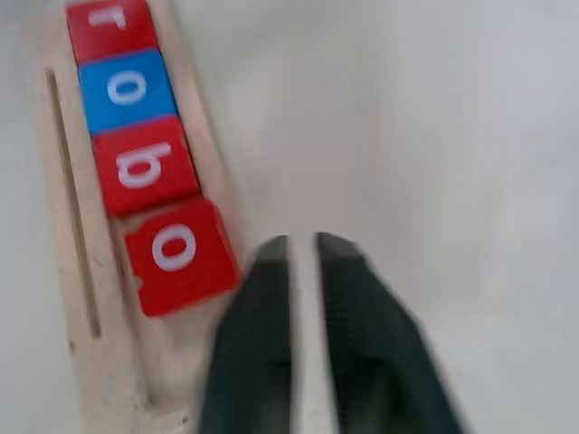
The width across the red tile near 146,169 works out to 3.2 centimeters.
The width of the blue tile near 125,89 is 3.2 centimeters.
